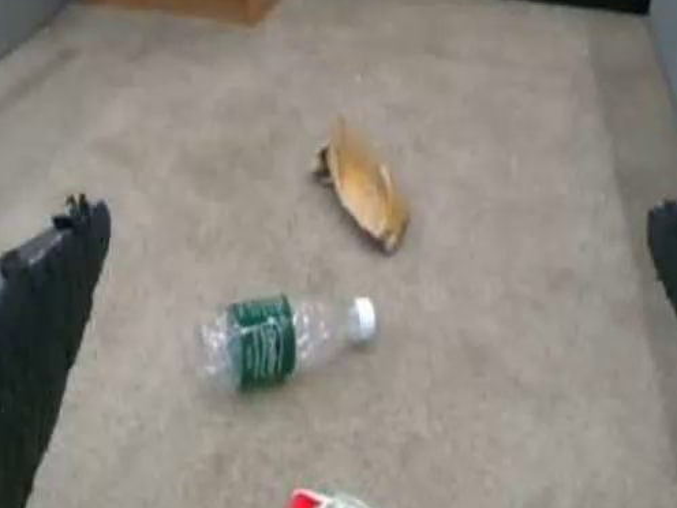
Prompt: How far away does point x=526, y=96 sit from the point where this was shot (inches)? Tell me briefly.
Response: 46.0 inches, roughly.

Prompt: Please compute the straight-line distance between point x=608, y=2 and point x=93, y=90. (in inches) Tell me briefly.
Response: Roughly 44.2 inches.

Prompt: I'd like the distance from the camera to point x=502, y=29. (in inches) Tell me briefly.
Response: About 55.0 inches from the camera.

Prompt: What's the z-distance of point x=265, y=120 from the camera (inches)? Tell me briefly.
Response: Depth: 42.0 inches.

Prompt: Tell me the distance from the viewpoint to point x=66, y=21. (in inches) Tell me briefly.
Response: 53.5 inches, roughly.

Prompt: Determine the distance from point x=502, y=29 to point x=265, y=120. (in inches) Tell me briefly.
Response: Estimated: 23.7 inches.

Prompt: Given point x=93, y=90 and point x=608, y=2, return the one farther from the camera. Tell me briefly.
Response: Point x=608, y=2 is farther.

